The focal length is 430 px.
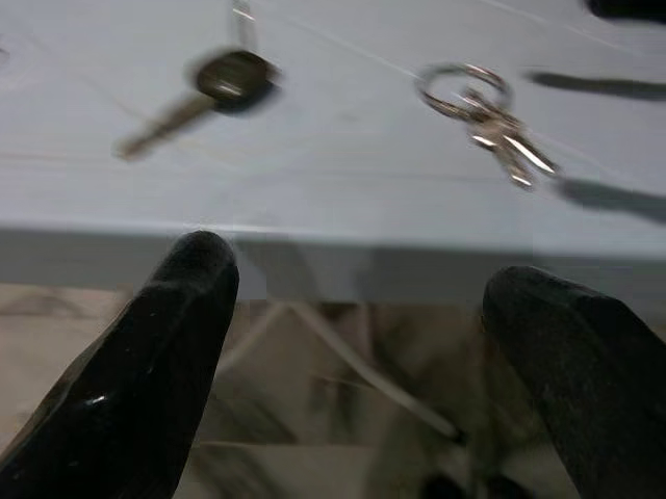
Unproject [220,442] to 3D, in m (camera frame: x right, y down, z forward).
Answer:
(-0.226, 0.370, 0.822)

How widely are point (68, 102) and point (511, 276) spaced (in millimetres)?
194

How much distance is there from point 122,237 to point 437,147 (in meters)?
0.127

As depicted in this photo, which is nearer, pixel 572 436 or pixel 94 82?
pixel 572 436

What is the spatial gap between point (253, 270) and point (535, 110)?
149 mm

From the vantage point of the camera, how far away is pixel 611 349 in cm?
6.3

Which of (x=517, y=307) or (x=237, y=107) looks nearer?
(x=517, y=307)

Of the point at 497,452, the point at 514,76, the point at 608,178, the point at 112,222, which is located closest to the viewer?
the point at 112,222

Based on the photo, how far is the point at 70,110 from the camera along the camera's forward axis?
0.590 ft

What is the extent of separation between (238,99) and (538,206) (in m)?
0.131

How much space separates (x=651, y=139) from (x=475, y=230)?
108mm

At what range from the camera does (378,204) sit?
155 mm

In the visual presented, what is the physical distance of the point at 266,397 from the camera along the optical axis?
2.800 ft

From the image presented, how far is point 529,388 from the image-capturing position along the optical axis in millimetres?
86

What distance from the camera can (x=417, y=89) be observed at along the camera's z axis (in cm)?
20.1

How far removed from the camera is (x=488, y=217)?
15.4 cm

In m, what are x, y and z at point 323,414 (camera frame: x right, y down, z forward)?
(-0.025, 0.323, 0.844)

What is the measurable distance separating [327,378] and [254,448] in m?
0.193

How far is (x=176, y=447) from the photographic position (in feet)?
0.222

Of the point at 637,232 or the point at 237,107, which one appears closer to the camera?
the point at 637,232

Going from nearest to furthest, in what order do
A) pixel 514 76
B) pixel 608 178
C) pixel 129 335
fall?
1. pixel 129 335
2. pixel 608 178
3. pixel 514 76

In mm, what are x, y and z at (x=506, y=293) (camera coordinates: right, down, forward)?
(38, 9, 93)

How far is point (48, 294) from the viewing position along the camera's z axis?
0.934 m
